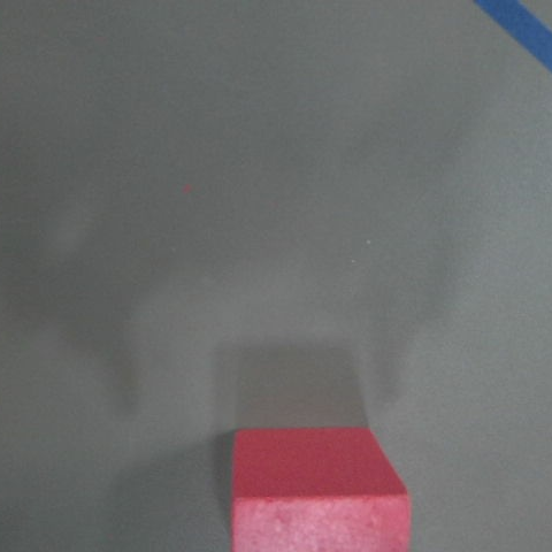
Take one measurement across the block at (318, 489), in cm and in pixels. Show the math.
Real size: about 5.0 cm
Edge pixels: (232, 489), (406, 489)
Size in pixels = 406 - 232 = 174 px
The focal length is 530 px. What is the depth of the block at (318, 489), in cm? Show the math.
Distance = focal length * real size / size in pixels = 530 * 5.0 / 174 = 15.2 cm
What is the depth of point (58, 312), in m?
0.19
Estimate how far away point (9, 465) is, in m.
0.19
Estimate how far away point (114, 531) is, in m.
0.20
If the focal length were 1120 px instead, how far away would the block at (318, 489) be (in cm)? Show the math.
Distance = focal length * real size / size in pixels = 1120 * 5.0 / 174 = 32.2 cm
